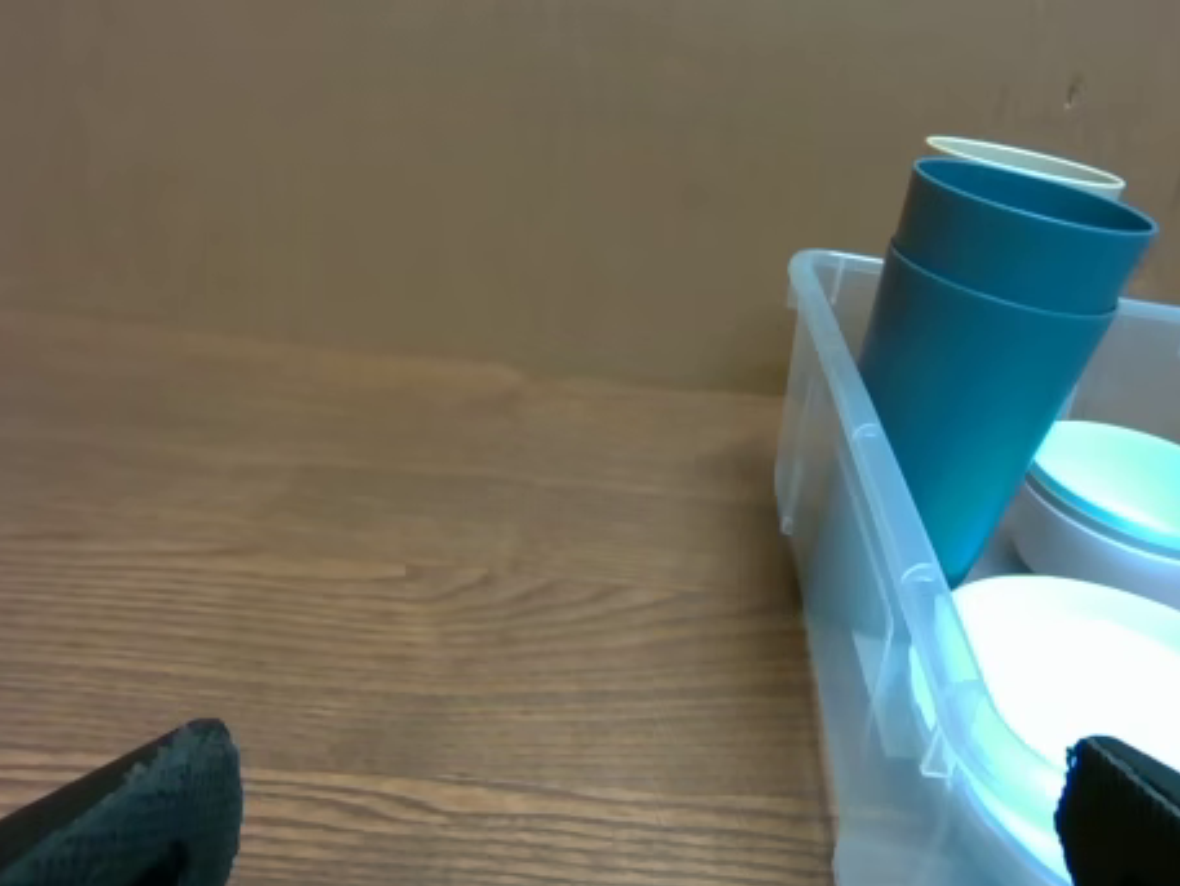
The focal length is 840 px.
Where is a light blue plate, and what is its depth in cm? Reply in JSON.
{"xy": [1114, 473], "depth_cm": 42.8}
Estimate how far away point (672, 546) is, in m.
0.435
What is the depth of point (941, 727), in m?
0.182
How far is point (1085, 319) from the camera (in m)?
0.301
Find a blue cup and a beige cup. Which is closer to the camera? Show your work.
Blue cup: at (1041, 244), depth ≈ 28.2 cm
Beige cup: at (1070, 179), depth ≈ 34.3 cm
Compare the depths: 28.2 < 34.3
Answer: blue cup
